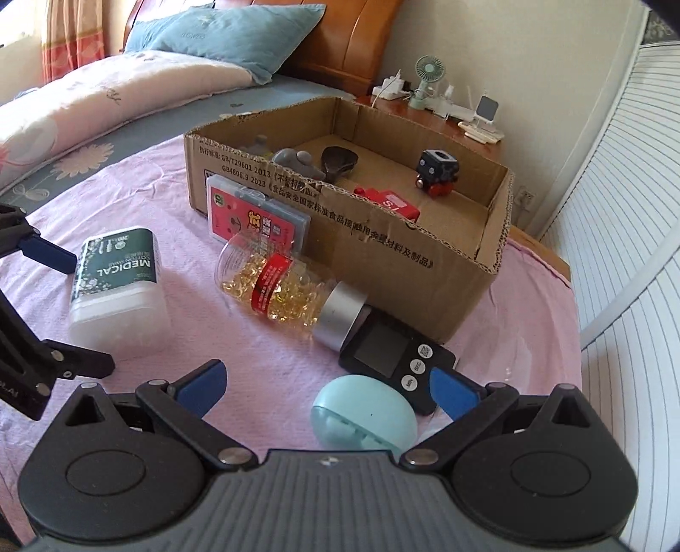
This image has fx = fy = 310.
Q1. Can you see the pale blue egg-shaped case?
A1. yes

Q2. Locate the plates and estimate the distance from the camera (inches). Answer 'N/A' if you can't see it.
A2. N/A

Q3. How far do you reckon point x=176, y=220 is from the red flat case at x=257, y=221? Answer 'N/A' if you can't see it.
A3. 3.7in

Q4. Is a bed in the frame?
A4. yes

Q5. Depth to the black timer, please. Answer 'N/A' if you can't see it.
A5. 7.7in

